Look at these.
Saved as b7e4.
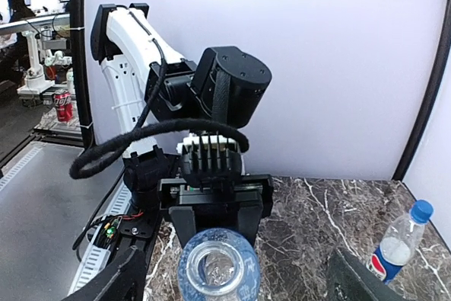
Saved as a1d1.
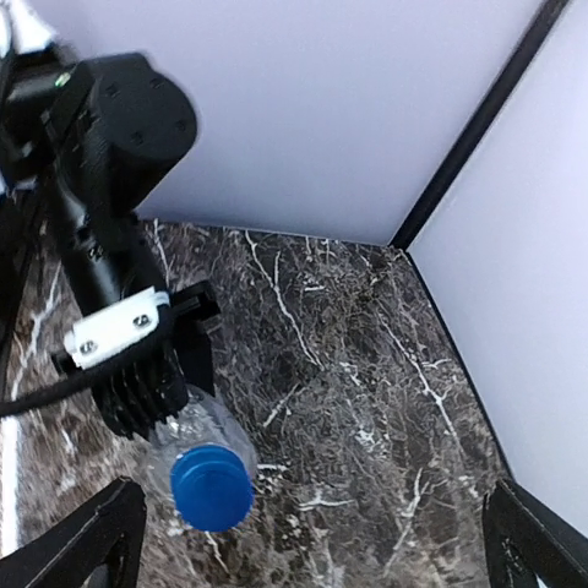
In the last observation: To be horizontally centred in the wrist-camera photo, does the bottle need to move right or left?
right

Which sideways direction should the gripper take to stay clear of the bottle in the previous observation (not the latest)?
left

